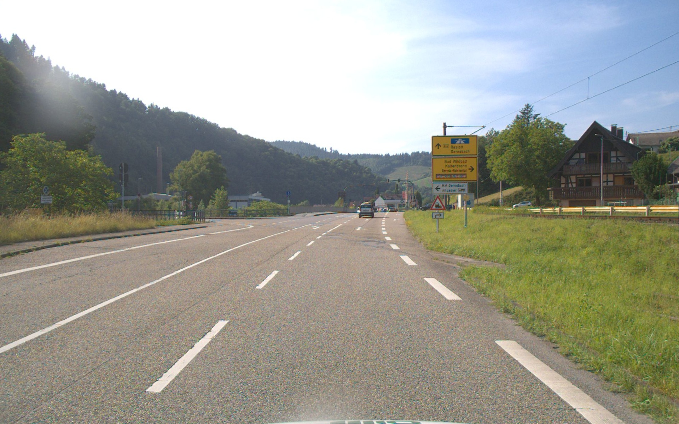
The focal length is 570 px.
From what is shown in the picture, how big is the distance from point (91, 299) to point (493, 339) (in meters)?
5.83

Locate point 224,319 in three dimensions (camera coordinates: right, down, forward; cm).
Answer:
(-154, 136, 728)

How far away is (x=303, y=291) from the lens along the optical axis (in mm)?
9767

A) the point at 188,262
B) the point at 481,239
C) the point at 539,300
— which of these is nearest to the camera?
the point at 539,300

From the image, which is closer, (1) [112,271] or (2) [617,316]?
(2) [617,316]

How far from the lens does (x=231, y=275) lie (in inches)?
460

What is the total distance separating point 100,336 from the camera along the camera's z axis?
6198 mm

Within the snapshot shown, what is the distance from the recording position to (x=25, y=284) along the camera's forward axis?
974 centimetres

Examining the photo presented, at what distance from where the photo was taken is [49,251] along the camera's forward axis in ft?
52.7

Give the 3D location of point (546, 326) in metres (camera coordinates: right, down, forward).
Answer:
(2.50, 1.40, 7.11)

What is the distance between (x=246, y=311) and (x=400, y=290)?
318 centimetres

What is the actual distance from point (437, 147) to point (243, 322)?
23021 millimetres

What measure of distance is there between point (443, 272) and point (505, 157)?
65688 millimetres

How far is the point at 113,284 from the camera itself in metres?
10.2

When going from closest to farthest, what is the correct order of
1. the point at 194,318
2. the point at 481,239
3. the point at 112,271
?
the point at 194,318, the point at 112,271, the point at 481,239

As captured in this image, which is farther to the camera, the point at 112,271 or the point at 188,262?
the point at 188,262

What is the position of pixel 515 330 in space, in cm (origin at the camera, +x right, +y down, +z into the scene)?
(208, 142, 697)

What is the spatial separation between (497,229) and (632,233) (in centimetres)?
763

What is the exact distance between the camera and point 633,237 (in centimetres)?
1452

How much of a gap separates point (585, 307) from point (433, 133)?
22.4m

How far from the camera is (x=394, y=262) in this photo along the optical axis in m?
14.9

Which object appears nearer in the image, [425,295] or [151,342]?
[151,342]

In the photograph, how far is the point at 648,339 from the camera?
5794mm
